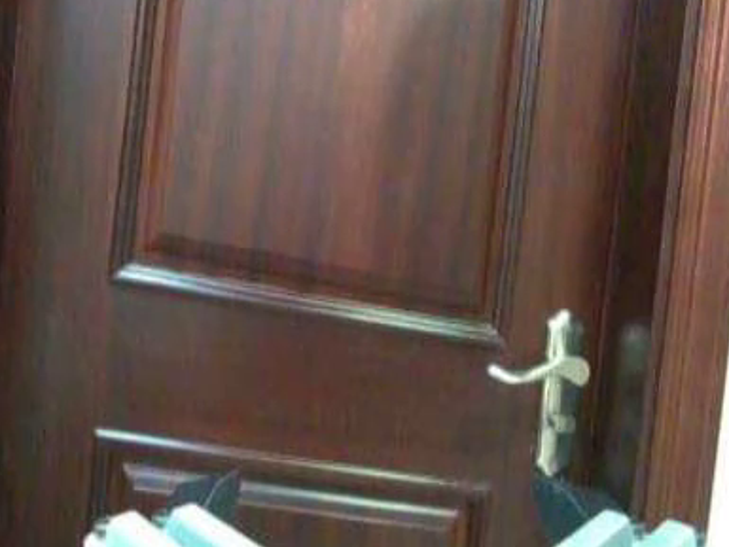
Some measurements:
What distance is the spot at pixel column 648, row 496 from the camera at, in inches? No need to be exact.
Looks like 24 in.

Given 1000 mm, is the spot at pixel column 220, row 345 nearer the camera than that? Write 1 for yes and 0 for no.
1

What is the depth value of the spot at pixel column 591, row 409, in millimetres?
Estimated at 700 mm.

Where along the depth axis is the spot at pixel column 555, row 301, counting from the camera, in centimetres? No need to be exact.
Estimated at 71 cm.

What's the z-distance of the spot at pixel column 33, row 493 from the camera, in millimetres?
Around 636 mm.

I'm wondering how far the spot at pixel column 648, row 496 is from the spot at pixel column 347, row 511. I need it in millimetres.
About 313 mm, straight-line.

